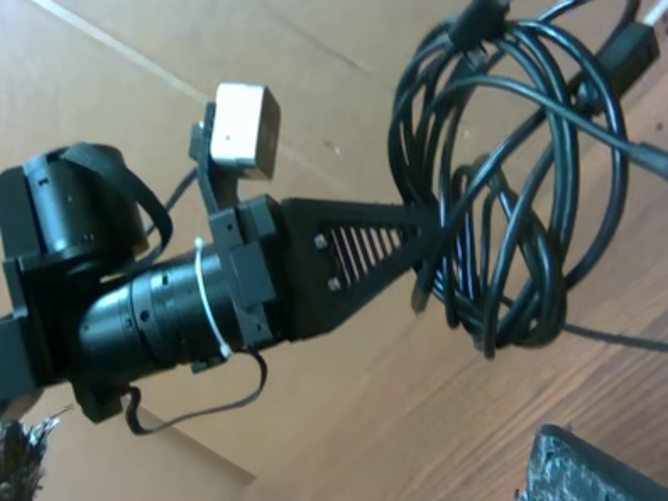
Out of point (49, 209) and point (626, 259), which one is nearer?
point (49, 209)

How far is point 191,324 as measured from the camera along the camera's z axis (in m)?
0.255

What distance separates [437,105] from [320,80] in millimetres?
401

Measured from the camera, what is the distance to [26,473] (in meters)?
0.084

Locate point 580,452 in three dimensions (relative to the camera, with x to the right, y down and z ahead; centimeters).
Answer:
(3.6, 3.0, 8.3)

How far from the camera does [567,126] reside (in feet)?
0.596

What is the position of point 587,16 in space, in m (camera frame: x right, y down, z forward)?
(0.231, -0.214, 0.519)

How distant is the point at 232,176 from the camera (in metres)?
0.271

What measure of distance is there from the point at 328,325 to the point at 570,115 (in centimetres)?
13.1

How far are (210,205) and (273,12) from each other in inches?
15.71

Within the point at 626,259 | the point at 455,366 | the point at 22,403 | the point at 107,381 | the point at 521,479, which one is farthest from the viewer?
the point at 455,366

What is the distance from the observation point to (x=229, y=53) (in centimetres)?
62.0

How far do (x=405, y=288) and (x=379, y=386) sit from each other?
5.55 inches

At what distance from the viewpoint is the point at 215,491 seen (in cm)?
109.5

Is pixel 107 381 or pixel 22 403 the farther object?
pixel 107 381

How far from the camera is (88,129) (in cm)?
72.5

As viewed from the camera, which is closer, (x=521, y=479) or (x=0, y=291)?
(x=521, y=479)

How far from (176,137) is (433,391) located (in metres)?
0.441

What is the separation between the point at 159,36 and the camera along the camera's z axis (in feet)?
2.067

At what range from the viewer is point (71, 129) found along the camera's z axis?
0.733 meters

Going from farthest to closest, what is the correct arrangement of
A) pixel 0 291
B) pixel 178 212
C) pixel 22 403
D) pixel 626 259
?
pixel 0 291 → pixel 178 212 → pixel 626 259 → pixel 22 403

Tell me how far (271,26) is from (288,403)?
1.992 feet

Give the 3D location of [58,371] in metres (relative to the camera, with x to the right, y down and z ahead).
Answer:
(-0.135, 0.059, 0.258)
